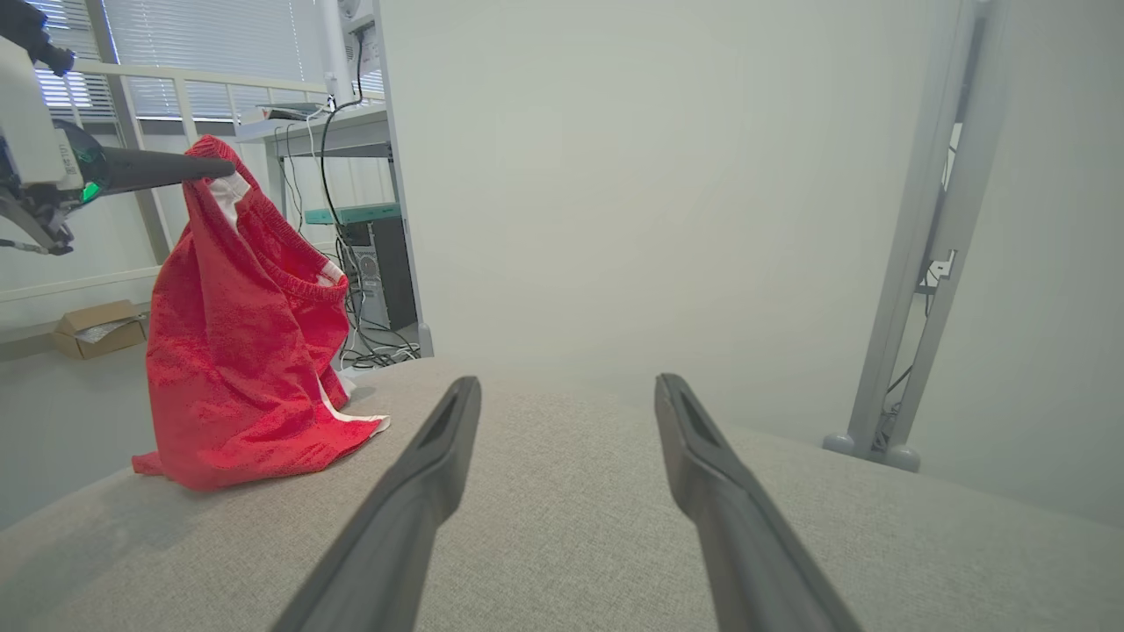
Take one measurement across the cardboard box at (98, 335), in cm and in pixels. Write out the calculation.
Real span ≈ 18.2 cm
Edges: (91, 307), (103, 355)
Span in the image = √((103 - 91)² + (355 - 307)²) = 49 px
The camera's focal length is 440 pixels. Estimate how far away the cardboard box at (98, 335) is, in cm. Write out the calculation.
Distance = focal length · real span / span in the image = 440 · 18.2 / 49 = 163.4 cm
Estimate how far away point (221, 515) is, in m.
0.292
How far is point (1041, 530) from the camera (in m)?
0.259
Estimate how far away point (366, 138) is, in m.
1.053
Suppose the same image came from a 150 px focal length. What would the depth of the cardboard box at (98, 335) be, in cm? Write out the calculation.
Distance = focal length · real span / span in the image = 150 · 18.2 / 49 = 55.7 cm
